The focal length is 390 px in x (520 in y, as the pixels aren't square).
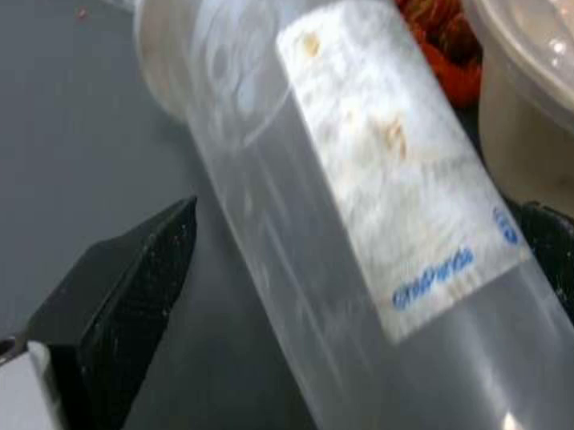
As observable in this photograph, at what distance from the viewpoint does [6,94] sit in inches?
7.32

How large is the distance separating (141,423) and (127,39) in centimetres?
16.4

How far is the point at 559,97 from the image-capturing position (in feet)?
0.388

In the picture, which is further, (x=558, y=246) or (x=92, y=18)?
(x=92, y=18)

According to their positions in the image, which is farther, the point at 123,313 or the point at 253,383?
the point at 253,383

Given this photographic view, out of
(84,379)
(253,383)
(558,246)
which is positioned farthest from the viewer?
(253,383)

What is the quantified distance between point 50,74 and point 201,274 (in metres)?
0.118

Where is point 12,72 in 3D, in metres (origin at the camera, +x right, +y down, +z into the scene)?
(-0.130, -0.051, 0.194)

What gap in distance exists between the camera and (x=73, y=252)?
0.148m

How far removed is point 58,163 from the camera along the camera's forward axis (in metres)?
0.169

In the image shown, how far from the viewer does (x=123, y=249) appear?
95mm

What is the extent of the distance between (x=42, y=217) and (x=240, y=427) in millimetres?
96

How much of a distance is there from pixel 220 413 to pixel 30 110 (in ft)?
0.450

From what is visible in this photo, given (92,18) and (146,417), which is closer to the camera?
(146,417)

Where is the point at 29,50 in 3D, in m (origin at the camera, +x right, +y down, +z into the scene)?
(-0.130, -0.063, 0.205)

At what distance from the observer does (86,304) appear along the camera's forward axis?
0.080 metres

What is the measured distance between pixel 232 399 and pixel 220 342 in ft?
0.052

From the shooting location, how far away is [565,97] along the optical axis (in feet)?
0.382

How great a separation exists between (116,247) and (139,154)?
0.090 metres

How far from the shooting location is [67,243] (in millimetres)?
149

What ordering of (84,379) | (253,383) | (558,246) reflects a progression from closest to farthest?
(84,379), (558,246), (253,383)

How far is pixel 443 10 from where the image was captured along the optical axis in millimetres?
242

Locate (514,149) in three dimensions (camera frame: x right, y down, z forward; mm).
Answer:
(103, -22, 164)
